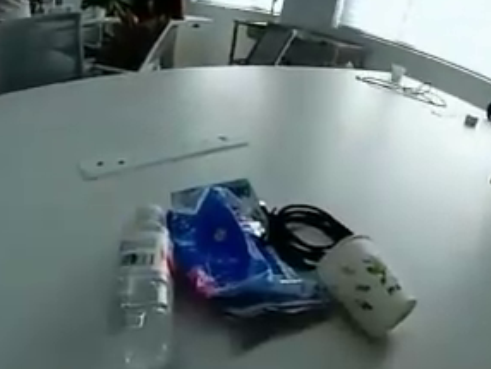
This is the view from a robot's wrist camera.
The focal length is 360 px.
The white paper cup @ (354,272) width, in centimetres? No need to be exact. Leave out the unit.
5
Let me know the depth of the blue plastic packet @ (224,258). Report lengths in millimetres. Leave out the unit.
336
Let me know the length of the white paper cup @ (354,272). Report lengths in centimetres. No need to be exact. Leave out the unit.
9
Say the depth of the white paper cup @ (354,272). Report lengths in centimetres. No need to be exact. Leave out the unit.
32
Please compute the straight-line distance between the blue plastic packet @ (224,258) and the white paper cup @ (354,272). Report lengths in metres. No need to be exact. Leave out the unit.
0.12
